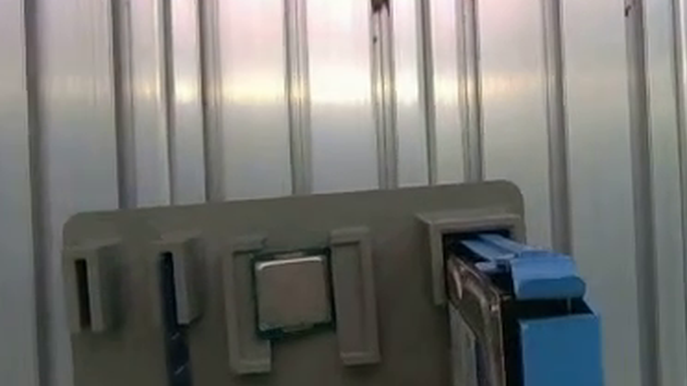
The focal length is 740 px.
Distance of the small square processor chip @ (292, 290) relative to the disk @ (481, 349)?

~5.1in.

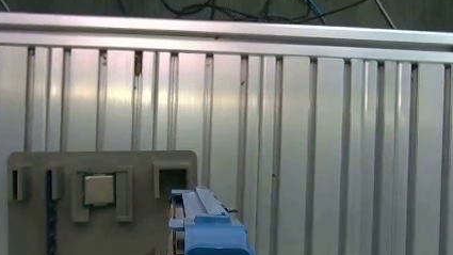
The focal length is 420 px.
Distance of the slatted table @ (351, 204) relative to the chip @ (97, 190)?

~11.3in.

